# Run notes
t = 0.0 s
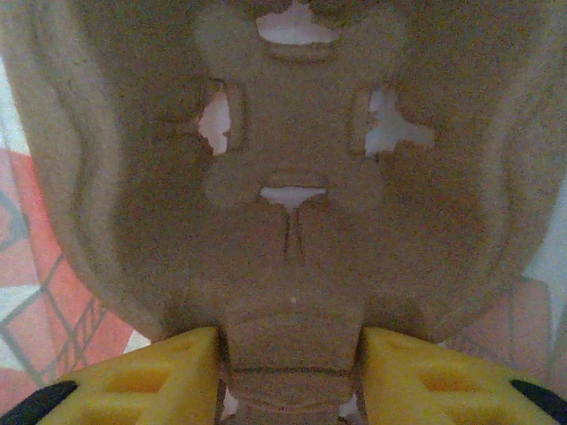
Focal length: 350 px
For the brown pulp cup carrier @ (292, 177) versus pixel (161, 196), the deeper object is the brown pulp cup carrier @ (292, 177).
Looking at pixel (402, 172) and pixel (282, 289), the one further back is pixel (402, 172).
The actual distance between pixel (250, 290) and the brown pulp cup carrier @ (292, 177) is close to 4.0 cm.
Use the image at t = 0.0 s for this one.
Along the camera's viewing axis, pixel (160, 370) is 7.1 cm out.
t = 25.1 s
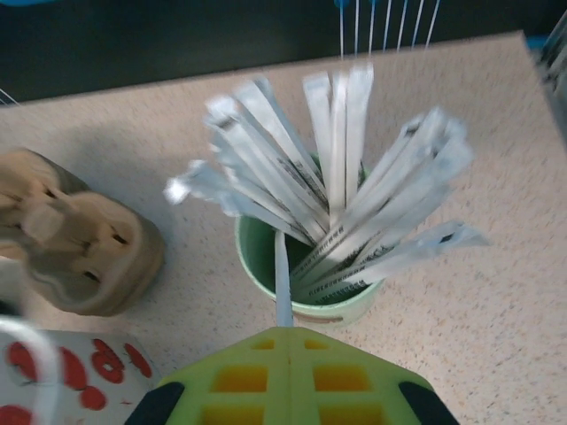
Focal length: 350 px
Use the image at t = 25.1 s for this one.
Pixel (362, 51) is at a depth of 45.9 cm.
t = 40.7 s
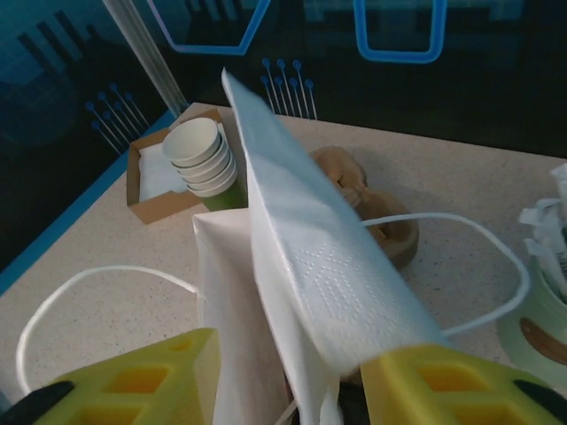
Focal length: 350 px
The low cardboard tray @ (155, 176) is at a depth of 73.4 cm.
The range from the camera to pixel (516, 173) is 53.3 cm.
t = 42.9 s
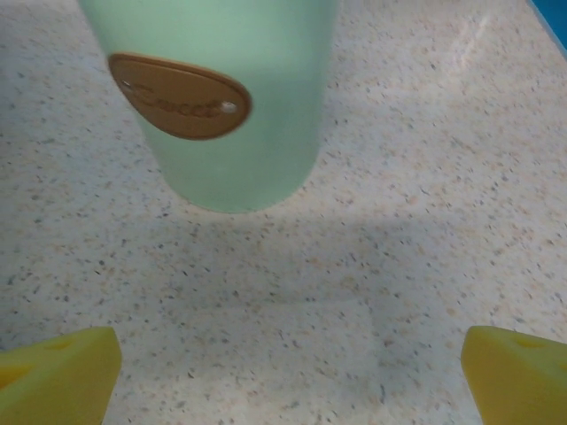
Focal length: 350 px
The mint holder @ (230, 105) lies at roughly 13.1 cm from the camera.
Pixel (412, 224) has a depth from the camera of 20.7 cm.
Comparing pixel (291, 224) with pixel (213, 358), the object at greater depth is pixel (291, 224).
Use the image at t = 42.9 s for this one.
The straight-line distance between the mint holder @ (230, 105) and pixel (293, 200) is 9.1 cm.
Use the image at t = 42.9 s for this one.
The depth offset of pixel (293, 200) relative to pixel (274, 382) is 4.7 cm.
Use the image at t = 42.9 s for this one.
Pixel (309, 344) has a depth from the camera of 17.4 cm.
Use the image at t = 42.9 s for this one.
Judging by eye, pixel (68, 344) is 8.0 cm from the camera.
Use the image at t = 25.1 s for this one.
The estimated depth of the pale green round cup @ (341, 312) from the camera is 21.9 cm.
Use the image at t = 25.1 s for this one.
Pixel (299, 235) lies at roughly 22.4 cm from the camera.
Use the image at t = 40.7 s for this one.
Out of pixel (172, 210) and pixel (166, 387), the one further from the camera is pixel (172, 210).
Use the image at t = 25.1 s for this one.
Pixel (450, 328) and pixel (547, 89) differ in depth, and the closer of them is pixel (450, 328).
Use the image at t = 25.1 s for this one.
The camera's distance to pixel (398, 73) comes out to 44.3 cm.
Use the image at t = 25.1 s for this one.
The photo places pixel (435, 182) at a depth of 15.6 cm.
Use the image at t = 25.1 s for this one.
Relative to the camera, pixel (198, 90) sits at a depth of 48.5 cm.
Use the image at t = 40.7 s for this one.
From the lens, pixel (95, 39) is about 75.0 cm away.
